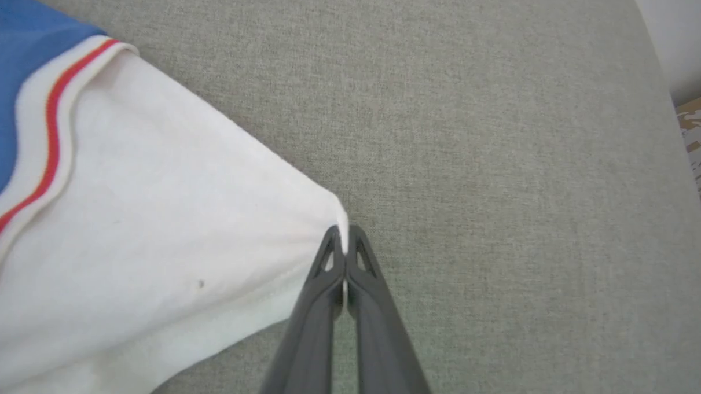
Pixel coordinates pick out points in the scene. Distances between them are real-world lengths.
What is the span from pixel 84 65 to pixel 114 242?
0.249 ft

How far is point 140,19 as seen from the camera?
0.135m

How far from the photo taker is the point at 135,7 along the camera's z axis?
0.137 metres

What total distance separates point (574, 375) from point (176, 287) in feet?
0.625

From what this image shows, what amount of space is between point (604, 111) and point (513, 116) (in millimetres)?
78

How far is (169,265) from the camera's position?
0.104 meters

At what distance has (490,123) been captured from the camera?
160 mm

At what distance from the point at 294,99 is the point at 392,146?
52 mm

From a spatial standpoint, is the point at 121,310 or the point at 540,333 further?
the point at 540,333

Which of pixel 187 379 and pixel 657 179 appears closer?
pixel 187 379

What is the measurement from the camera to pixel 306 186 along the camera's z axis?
12.1 centimetres

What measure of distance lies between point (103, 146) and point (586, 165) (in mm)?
246

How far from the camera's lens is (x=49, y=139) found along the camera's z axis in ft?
0.350

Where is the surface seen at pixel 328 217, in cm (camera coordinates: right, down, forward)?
(-0.9, 0.8, 11.7)

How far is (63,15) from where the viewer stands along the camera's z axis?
0.406 ft

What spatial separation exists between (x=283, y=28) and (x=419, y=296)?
0.148 meters

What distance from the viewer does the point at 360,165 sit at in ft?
0.443

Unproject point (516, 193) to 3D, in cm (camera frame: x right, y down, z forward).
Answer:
(8.8, -0.2, 15.1)

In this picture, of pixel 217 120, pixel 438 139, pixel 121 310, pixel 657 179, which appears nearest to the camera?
pixel 121 310

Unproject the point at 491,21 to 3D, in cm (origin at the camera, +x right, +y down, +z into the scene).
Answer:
(9.0, -11.1, 18.7)

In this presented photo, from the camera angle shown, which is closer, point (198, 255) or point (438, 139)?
point (198, 255)

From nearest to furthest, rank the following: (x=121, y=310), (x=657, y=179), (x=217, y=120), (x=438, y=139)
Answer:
(x=121, y=310)
(x=217, y=120)
(x=438, y=139)
(x=657, y=179)

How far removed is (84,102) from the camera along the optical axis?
11.4 centimetres
